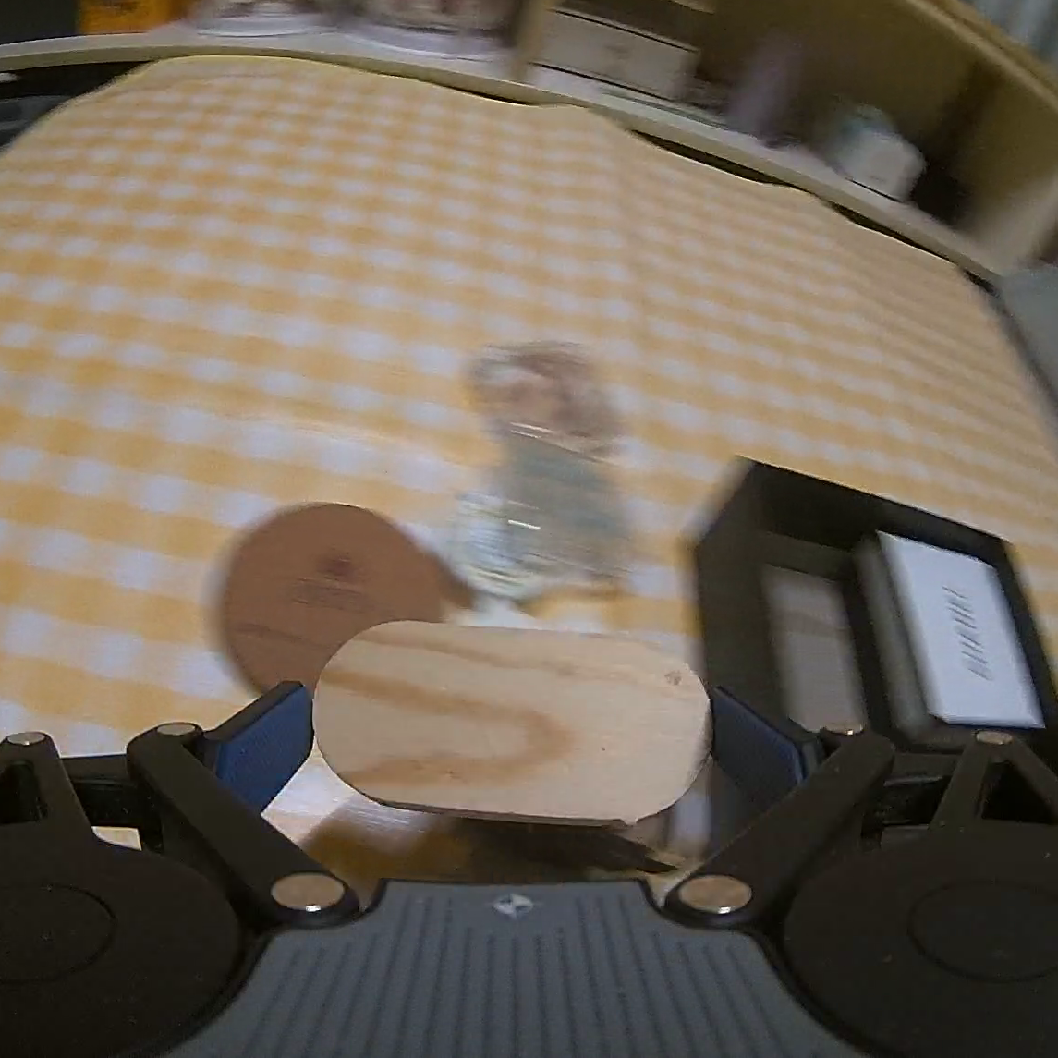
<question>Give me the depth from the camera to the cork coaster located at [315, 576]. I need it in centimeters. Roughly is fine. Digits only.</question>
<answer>28</answer>
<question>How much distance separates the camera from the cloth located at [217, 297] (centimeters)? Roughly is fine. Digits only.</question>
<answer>35</answer>
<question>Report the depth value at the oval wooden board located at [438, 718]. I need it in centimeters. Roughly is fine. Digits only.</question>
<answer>13</answer>
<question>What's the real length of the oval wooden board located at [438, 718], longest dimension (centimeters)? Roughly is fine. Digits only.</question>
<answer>8</answer>
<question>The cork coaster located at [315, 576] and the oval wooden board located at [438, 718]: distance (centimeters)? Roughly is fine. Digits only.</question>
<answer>16</answer>
